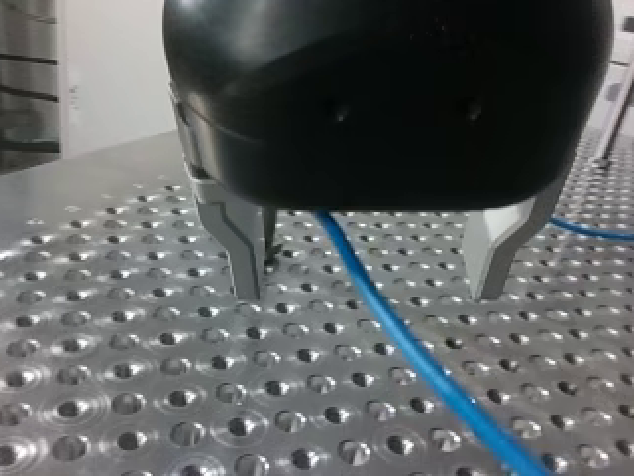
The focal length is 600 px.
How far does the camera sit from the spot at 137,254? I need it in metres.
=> 0.240 metres.
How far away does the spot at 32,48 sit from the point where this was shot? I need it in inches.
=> 72.3 inches.
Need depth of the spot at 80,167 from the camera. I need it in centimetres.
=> 31.1 centimetres.
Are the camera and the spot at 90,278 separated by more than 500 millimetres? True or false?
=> False.
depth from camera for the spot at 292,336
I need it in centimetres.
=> 20.6 centimetres.
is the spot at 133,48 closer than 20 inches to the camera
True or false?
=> False.
